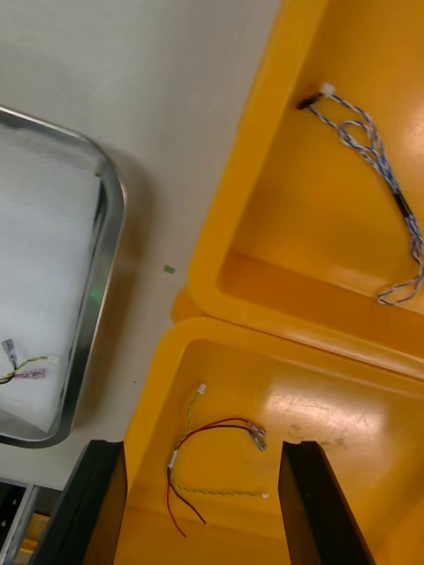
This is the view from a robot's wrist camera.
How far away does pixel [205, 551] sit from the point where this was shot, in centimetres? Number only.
35.5
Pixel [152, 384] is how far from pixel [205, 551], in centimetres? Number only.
25.9
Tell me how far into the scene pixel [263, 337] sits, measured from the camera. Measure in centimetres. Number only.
20.1
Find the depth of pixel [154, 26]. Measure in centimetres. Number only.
19.2
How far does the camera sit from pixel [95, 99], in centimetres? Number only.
20.8
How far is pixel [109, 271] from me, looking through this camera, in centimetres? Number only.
22.1
